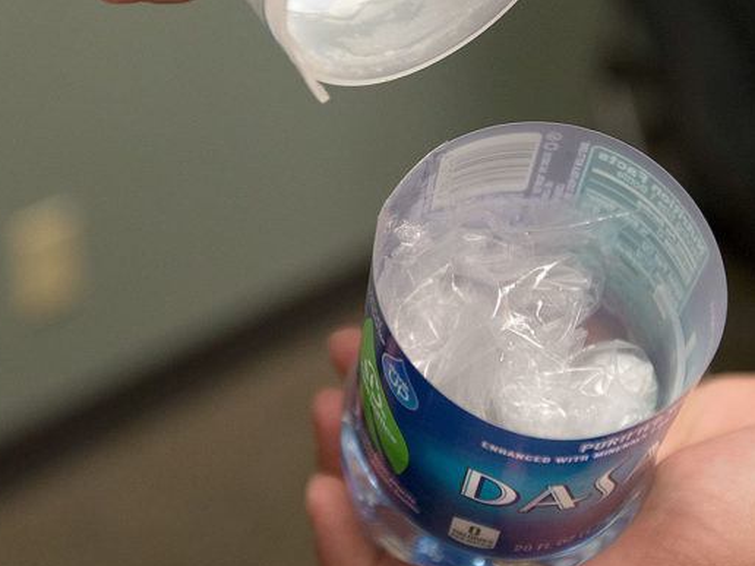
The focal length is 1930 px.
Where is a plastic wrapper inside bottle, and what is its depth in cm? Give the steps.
Pixel: (518, 316)
Edge pixels: (401, 223), (641, 419)
Size in the image = √((641 − 401)² + (419 − 223)²) = 310 px
Real size ≈ 6.9 cm
Depth = focal length × real size ÷ size in the image = 1930 × 6.9 ÷ 310 = 43.0 cm
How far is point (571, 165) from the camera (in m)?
0.417
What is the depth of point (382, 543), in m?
0.467
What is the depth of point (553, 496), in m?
0.386
